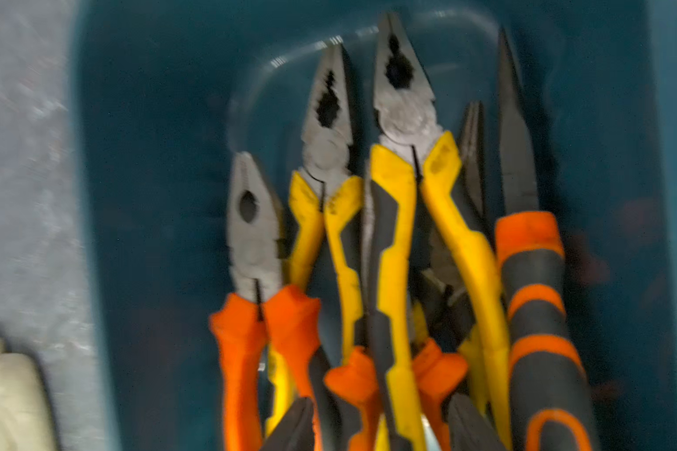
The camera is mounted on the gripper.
[request] How much lateral travel brings the tool tip in line with the yellow-handled pliers at pixel 416,154? Use mm.
[reply] 15 mm right.
[request] In your own frame, how far and which ways do you need to move to touch the dark teal storage box at pixel 178,54? Use mm.
[reply] Travel 84 mm left, 99 mm up and 85 mm forward.
[request] How far must you still advance to be level with the yellow-handled pliers at pixel 416,154? Use mm.
[reply] Close to 47 mm.
[request] vertical offset, wrist-cam image, gripper line to the yellow-handled pliers at pixel 416,154
Use mm.
[reply] I'd say 67 mm up.
